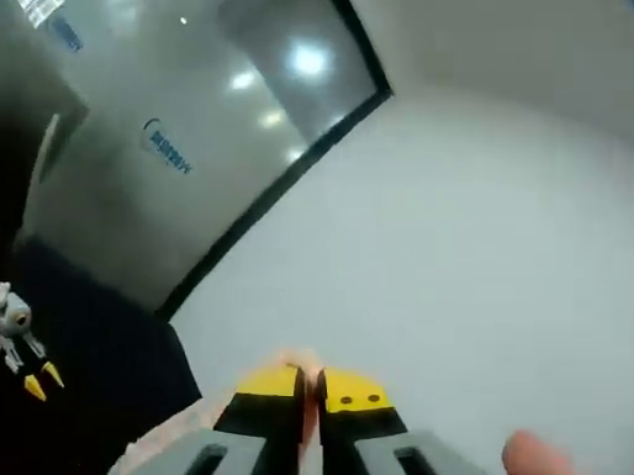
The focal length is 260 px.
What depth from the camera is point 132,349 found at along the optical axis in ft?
1.930

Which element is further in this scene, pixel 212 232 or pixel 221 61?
pixel 212 232

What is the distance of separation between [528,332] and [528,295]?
9.0cm

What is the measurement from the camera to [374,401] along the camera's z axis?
0.078m

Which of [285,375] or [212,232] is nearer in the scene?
[285,375]

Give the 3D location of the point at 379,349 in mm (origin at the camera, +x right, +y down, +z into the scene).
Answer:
(146, 262, 557)

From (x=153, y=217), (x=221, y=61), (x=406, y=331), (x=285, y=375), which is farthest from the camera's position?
(x=153, y=217)

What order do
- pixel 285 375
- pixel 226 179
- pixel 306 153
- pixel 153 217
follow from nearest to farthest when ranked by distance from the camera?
1. pixel 285 375
2. pixel 153 217
3. pixel 226 179
4. pixel 306 153

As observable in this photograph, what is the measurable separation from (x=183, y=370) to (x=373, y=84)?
1532 mm

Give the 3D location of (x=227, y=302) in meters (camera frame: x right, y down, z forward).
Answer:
(-0.321, 0.233, 0.875)

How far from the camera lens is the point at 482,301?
19.65 inches

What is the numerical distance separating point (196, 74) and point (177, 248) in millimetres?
670

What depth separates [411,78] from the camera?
109.8 centimetres

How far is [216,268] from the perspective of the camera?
39.94 inches

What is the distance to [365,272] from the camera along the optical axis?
27.65 inches

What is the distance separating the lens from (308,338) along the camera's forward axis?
0.658 m

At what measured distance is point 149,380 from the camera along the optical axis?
21.43 inches

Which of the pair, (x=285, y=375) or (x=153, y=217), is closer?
(x=285, y=375)

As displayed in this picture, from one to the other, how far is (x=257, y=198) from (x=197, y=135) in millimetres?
374

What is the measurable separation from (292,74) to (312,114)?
204 millimetres

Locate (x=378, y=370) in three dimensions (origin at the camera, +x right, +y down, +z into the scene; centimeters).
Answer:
(14.0, 30.2, 52.5)

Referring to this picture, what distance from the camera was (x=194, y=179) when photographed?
872 millimetres

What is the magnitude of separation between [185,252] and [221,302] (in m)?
0.272
